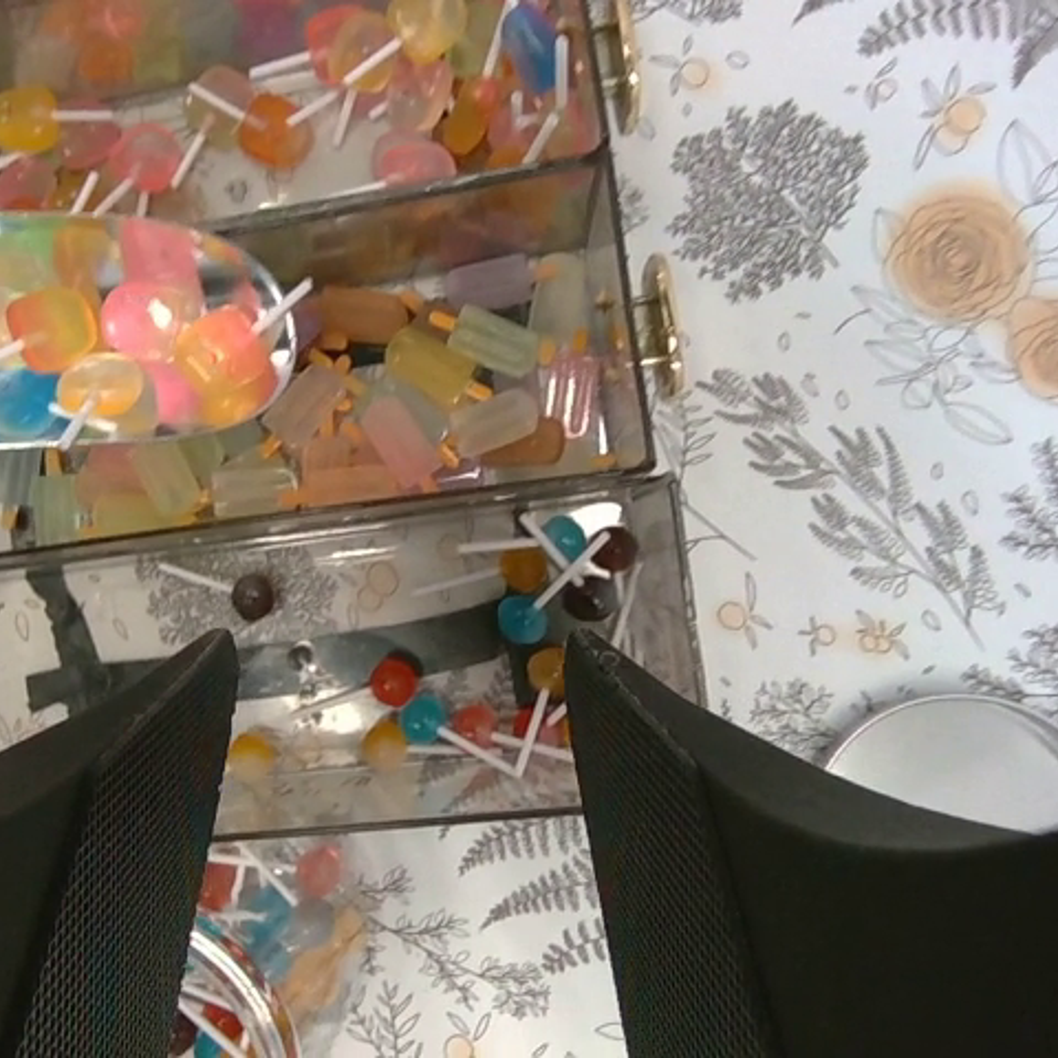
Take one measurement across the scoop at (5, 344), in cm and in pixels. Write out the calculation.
True span ~ 5.5 cm
Endpoints: (5, 214), (5, 448)
Span in pixels = 448 - 214 = 234 px
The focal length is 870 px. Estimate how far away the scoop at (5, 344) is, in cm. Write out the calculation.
Depth = focal length * true span / span in pixels = 870 * 5.5 / 234 = 20.4 cm
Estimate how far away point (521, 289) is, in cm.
27.0
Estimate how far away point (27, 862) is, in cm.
6.9
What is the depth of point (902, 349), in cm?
25.9
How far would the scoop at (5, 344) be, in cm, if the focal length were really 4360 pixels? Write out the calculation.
Depth = focal length * true span / span in pixels = 4360 * 5.5 / 234 = 102.5 cm
